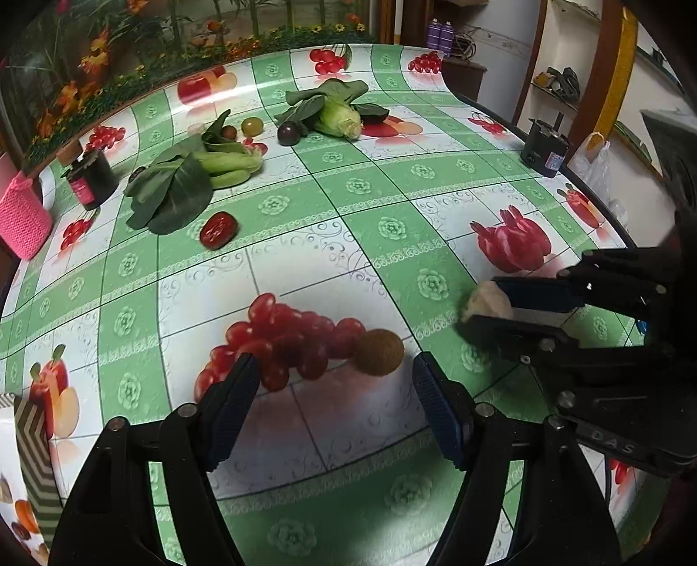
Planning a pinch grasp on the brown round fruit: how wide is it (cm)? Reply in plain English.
About 2.3 cm across.
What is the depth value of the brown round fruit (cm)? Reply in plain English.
Approximately 11.4 cm.
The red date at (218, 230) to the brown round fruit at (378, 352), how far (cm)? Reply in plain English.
Roughly 12.2 cm in a straight line.
